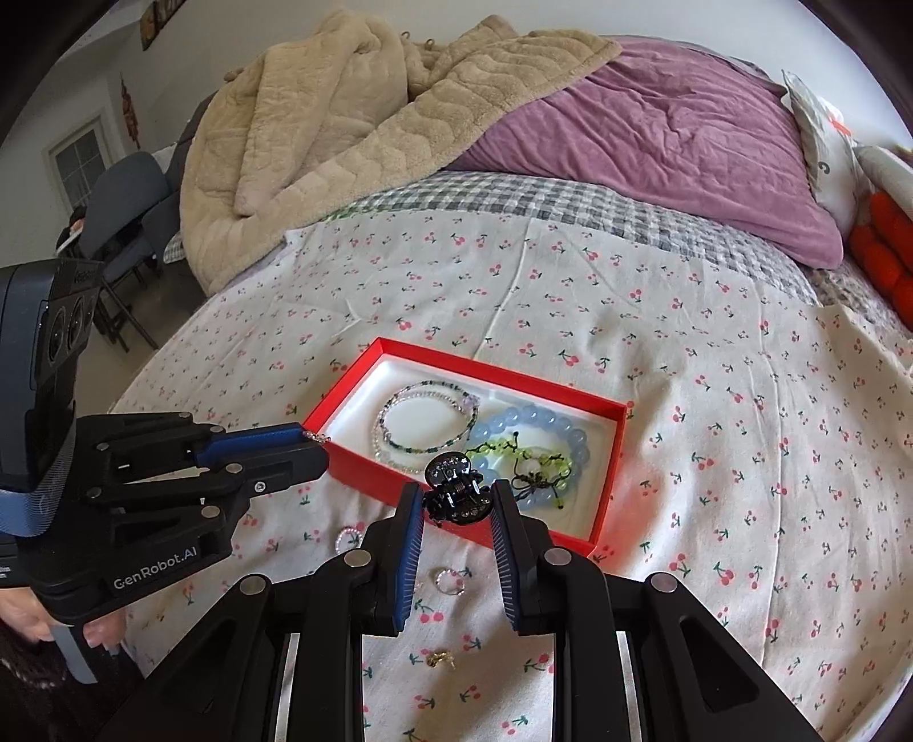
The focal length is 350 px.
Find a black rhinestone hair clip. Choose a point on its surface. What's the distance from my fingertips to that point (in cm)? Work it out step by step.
Where the fingertips would meet: at (460, 498), depth ~ 12.9 cm
Black rhinestone hair clip: at (454, 491), depth ~ 11.3 cm
Ahead = object depth - fingertip depth = 11.3 - 12.9 = -1.6 cm
Right of the fingertips ~ -0.2 cm
Down from the fingertips ~ -0.7 cm
Straight-line distance = sqrt(ahead**2 + right**2 + down**2) = sqrt((-1.6)**2 + (-0.2)**2 + (-0.7)**2) = 1.8 cm
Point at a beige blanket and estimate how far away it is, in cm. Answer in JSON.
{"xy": [354, 132], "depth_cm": 61.3}
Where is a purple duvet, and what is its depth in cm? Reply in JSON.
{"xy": [657, 132], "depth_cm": 39.4}
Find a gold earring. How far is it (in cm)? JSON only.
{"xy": [439, 658], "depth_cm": 16.2}
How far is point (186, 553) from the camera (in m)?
0.077
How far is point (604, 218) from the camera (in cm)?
37.2
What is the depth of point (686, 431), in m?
0.224
